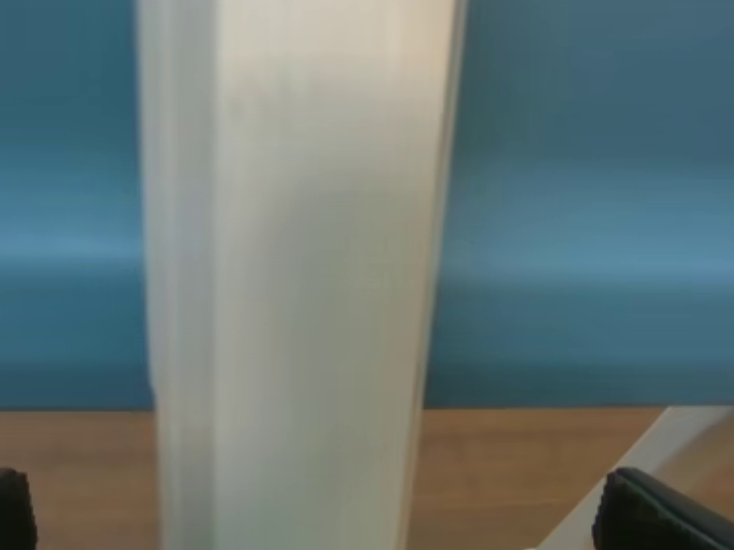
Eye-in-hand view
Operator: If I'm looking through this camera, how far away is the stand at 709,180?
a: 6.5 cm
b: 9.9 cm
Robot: b: 9.9 cm
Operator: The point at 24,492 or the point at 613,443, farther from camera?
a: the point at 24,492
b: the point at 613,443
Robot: b: the point at 613,443
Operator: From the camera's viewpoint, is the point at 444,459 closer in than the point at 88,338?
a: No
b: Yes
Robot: a: No
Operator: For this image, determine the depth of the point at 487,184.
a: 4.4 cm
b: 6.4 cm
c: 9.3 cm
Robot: c: 9.3 cm
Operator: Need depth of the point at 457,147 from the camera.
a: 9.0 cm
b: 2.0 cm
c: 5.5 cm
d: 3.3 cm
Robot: a: 9.0 cm
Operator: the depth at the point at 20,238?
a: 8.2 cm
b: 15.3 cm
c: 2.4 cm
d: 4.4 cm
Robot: a: 8.2 cm
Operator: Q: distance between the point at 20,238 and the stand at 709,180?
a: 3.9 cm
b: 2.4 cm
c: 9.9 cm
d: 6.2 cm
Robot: c: 9.9 cm
